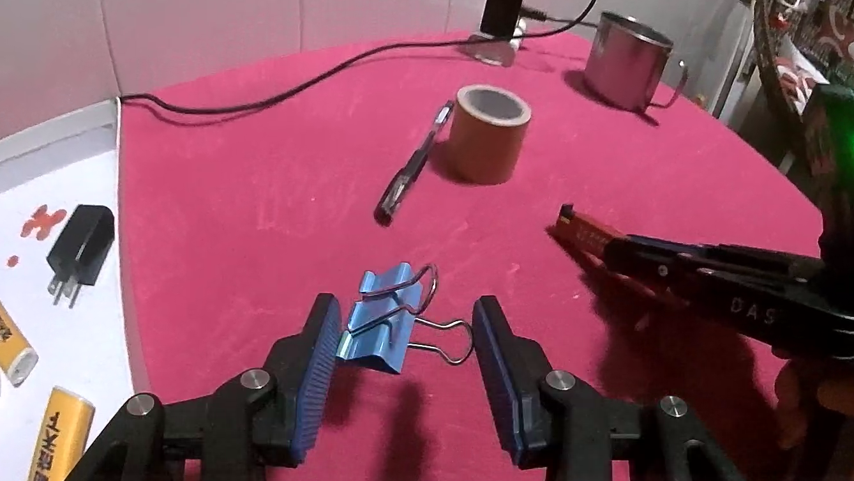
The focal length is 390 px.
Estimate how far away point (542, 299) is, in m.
0.192
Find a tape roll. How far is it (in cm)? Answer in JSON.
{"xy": [489, 119], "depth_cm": 22.3}
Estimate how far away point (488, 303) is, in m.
0.110
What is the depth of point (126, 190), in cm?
21.3
